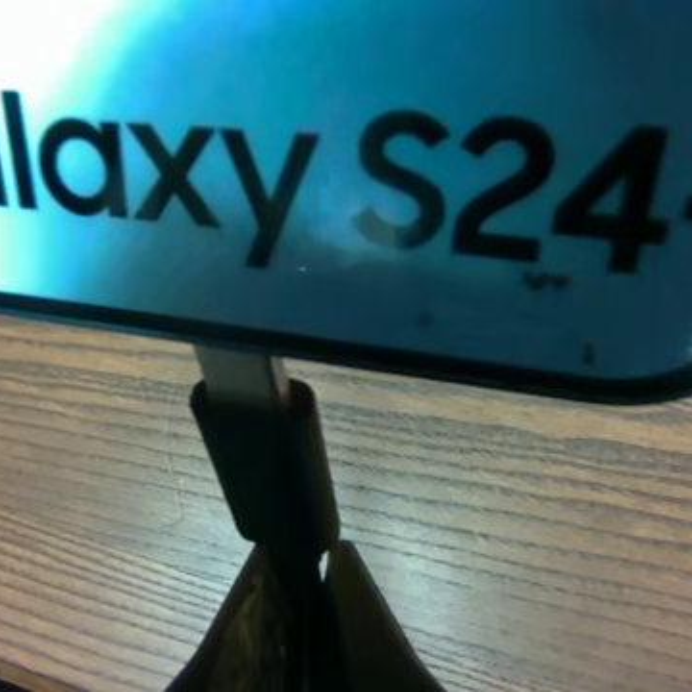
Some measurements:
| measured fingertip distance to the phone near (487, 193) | 69 millimeters |
